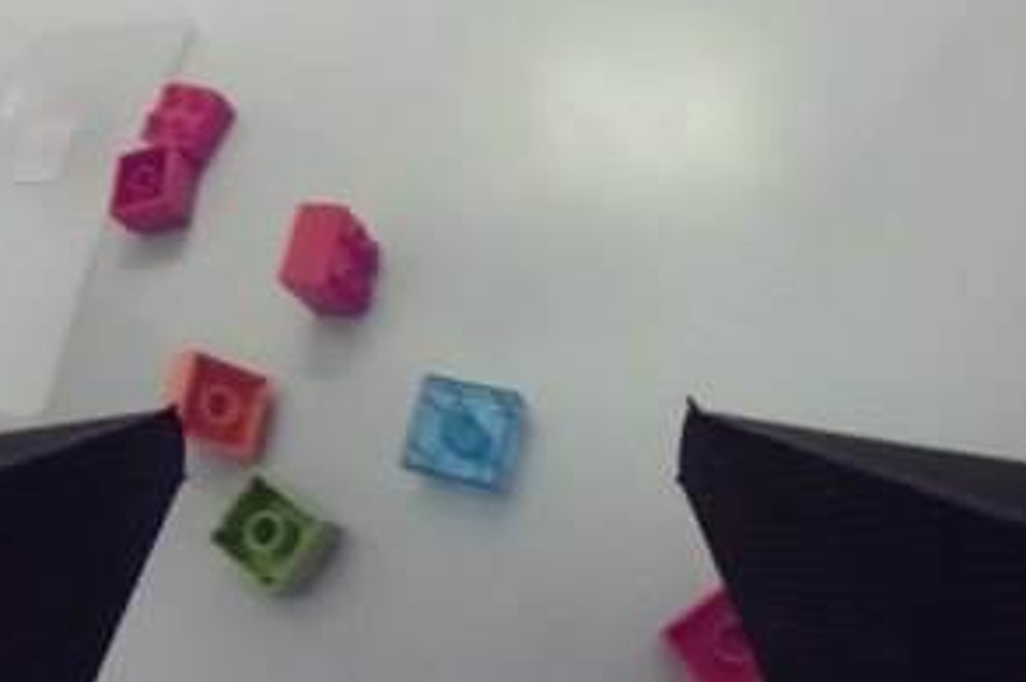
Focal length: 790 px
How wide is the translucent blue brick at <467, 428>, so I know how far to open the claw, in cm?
I'd say 3.5 centimeters.
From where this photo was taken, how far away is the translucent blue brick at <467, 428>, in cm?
Depth: 24.4 centimeters.
